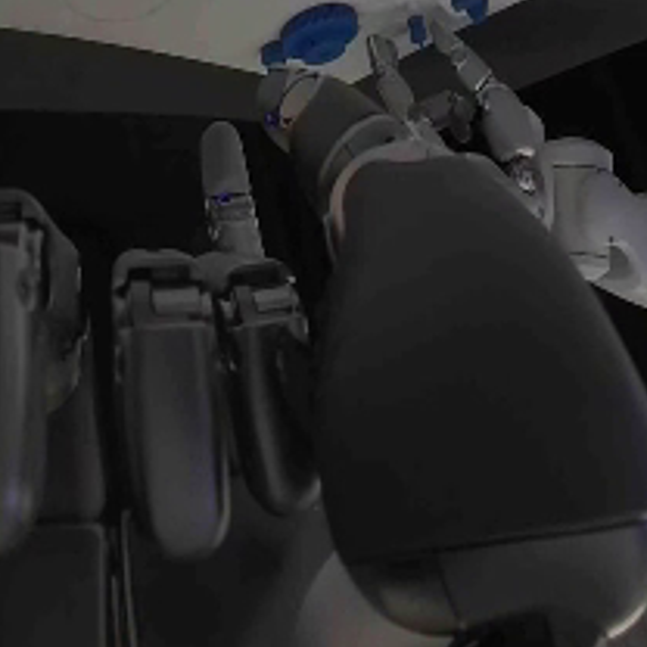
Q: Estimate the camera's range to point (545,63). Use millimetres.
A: 553
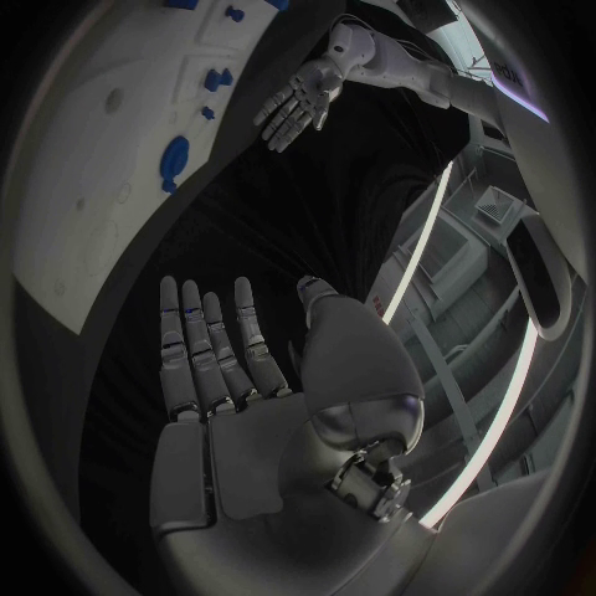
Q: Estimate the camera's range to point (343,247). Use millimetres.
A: 1039
